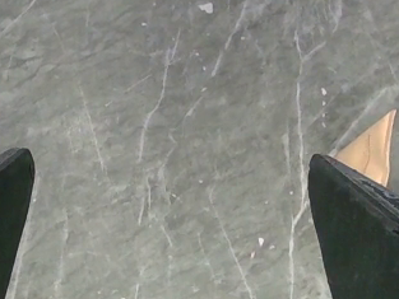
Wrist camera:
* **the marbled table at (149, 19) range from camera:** 47.4 cm.
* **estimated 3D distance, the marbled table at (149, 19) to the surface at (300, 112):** 16.8 cm.
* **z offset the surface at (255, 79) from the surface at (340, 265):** 33.7 cm.
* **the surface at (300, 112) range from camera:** 45.3 cm.
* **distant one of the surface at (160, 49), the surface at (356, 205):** The surface at (160, 49).
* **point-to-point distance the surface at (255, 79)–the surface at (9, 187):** 35.2 cm.
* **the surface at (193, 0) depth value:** 47.6 cm.
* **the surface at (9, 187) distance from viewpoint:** 13.0 cm.
